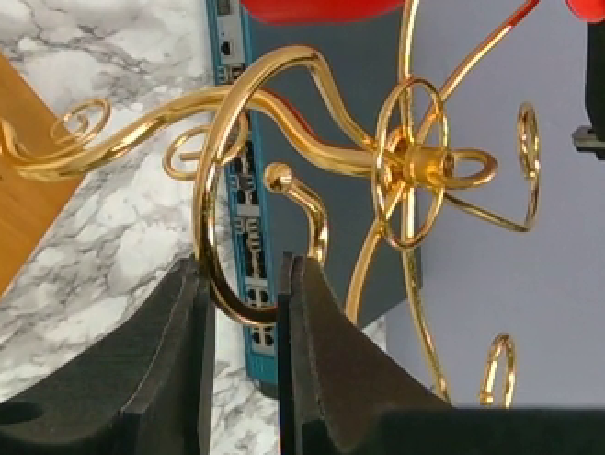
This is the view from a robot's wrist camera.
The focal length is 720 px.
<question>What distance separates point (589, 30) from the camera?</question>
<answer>28.9 cm.</answer>
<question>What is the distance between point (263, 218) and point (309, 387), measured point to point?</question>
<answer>55.7 cm.</answer>
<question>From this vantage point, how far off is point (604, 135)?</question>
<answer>32.0 cm.</answer>
